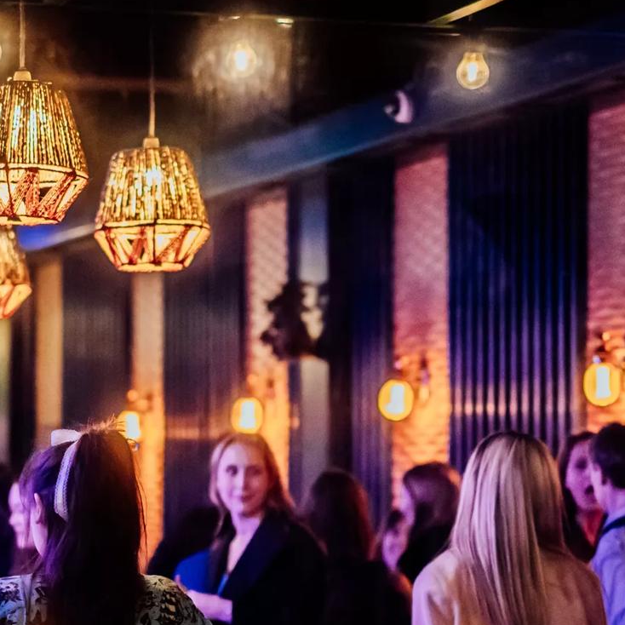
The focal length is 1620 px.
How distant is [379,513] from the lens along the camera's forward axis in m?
11.3

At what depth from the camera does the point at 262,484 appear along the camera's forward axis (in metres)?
5.68

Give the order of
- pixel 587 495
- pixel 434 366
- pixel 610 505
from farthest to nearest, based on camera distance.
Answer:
pixel 434 366 → pixel 587 495 → pixel 610 505

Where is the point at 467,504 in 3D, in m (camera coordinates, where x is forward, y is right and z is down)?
(3.77, 0.36, 0.45)

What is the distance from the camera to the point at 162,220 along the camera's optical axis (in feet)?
15.5

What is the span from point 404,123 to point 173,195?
245 inches

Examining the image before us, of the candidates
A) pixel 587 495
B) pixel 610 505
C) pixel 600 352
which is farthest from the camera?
pixel 600 352

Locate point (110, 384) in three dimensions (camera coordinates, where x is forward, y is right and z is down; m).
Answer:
(15.17, -1.90, 0.67)

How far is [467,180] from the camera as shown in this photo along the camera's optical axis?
409 inches

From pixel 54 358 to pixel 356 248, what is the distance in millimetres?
5430

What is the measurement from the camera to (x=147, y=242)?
4765 millimetres

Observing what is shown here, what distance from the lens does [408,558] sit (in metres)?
6.03

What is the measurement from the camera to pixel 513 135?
394 inches

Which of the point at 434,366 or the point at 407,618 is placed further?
the point at 434,366

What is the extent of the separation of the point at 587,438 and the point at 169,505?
762cm

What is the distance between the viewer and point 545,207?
972 cm

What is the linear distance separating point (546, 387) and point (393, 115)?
2283mm

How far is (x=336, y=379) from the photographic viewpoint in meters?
11.8

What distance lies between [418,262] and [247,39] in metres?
3.82

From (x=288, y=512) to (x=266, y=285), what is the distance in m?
7.23

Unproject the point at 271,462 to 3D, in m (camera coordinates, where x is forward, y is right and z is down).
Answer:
(5.74, -0.15, 0.53)

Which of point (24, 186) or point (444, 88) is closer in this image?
point (24, 186)
